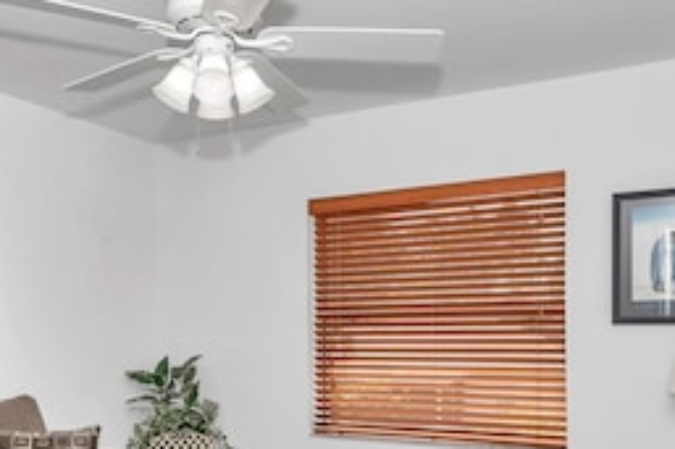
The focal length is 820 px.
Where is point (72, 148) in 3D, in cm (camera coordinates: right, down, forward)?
(-141, -39, 440)

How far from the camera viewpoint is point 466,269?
412cm

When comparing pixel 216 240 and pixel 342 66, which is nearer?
pixel 342 66

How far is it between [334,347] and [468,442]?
90 centimetres

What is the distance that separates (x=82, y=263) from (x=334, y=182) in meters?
1.43

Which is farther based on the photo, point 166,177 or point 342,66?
point 166,177

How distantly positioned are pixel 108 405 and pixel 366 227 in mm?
1733

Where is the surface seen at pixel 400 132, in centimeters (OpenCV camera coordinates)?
(31, -45, 431)

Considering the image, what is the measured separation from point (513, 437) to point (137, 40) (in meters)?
2.45

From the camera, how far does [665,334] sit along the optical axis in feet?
11.8

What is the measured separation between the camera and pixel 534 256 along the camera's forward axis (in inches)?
156

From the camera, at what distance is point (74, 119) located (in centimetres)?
442

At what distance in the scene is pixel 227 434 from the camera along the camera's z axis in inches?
182

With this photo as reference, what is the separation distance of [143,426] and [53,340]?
2.35 feet

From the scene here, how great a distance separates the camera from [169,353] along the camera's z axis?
4.84m

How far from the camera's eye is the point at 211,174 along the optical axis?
4842mm

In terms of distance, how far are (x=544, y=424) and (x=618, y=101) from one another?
150 cm

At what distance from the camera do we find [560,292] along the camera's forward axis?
3879mm

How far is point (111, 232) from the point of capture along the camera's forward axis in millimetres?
4612

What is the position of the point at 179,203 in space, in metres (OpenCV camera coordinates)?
(-0.94, -0.11, 4.92)

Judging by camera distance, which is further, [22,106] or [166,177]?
[166,177]
